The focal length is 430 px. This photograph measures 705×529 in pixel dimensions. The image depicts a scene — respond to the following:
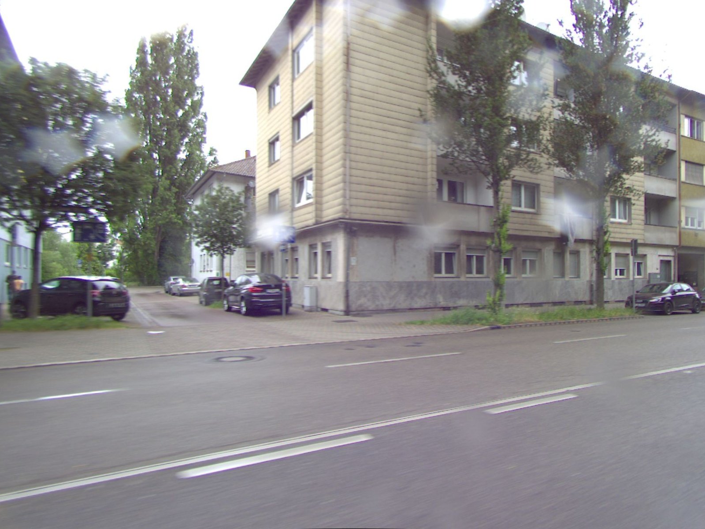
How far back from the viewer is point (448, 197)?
22130 millimetres

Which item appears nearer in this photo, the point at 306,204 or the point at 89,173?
the point at 89,173

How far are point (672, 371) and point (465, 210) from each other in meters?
13.2

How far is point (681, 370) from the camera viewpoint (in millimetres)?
6873

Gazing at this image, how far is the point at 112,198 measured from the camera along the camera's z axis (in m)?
12.4

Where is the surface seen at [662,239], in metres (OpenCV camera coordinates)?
(19.77, -1.55, 27.51)

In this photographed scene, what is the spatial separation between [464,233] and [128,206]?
530 inches

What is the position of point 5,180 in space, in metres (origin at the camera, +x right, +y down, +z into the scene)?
(-9.12, -2.11, 11.49)

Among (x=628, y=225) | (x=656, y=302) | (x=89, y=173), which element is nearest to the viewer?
(x=89, y=173)

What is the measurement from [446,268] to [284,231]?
25.5 ft

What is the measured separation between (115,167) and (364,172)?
28.5ft

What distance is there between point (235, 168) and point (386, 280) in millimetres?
24117

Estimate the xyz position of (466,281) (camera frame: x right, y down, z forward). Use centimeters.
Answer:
(514, 72, 1954)

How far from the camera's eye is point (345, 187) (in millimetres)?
16458

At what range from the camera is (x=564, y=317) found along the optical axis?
50.2ft

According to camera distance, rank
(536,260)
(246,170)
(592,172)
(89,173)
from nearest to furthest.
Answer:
(89,173)
(592,172)
(536,260)
(246,170)

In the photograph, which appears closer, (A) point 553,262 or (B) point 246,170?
(A) point 553,262

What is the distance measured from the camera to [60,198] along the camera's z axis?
40.5ft

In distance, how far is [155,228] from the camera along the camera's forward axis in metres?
55.3

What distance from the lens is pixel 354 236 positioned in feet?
54.8

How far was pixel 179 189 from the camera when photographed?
55.6 meters

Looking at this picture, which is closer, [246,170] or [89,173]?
[89,173]

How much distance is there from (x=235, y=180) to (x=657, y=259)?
32139 mm
